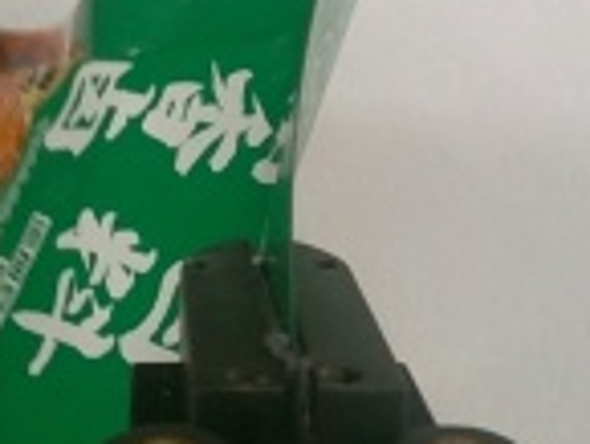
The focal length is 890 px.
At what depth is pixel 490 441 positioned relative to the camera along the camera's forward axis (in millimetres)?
76

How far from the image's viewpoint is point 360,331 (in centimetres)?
9.2

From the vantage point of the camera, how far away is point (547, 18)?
234 millimetres

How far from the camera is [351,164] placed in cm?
21.8

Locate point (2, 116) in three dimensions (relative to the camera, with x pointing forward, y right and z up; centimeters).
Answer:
(21.9, -7.5, 2.7)

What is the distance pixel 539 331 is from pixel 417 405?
0.113 m

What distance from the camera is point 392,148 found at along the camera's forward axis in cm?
21.9

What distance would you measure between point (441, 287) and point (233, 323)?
113 millimetres

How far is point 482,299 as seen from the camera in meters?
0.198

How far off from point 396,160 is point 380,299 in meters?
0.037

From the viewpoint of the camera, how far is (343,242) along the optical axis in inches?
8.18

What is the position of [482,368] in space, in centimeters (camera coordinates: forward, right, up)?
(19.0, 3.8, -3.1)

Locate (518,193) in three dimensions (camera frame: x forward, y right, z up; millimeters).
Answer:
(210, 50, 6)

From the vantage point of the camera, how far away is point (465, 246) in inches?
8.05

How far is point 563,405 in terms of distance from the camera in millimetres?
185

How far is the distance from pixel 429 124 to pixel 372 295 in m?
0.048
